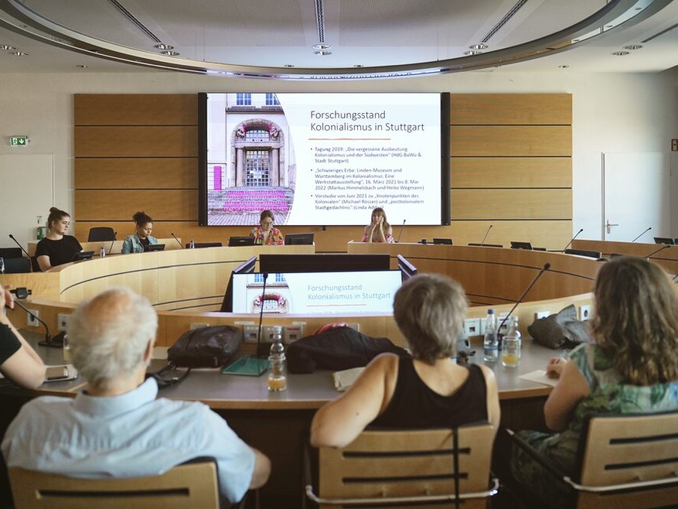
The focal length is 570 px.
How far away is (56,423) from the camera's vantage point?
1.31m

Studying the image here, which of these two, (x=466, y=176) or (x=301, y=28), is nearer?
(x=301, y=28)

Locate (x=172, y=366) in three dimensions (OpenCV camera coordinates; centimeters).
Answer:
(-69, 46, 236)

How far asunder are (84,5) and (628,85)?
752 centimetres

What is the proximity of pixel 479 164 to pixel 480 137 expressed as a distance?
40 cm

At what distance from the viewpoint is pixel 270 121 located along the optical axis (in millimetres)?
8339

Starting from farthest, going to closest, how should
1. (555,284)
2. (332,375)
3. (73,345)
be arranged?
(555,284) > (332,375) > (73,345)

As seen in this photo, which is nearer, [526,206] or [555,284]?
[555,284]

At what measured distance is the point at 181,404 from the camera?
4.53 ft

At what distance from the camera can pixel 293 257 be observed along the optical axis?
13.6 feet

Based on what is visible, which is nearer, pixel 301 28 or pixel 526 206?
pixel 301 28

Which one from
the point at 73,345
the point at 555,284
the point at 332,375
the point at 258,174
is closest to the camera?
the point at 73,345

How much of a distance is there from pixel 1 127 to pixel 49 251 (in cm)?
436

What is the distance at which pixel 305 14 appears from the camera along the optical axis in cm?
592

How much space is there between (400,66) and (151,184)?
13.4 feet

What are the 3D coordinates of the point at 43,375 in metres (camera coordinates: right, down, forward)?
(-1.03, 0.42, 1.97)

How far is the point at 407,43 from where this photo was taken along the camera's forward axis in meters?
7.15

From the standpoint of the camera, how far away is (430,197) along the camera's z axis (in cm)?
844

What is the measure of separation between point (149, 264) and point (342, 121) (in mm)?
3896

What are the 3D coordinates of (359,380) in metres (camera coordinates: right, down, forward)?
(0.05, 0.34, 1.53)

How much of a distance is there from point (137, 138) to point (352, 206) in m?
3.36

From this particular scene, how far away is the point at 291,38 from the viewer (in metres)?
6.83

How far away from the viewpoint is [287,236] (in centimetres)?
669
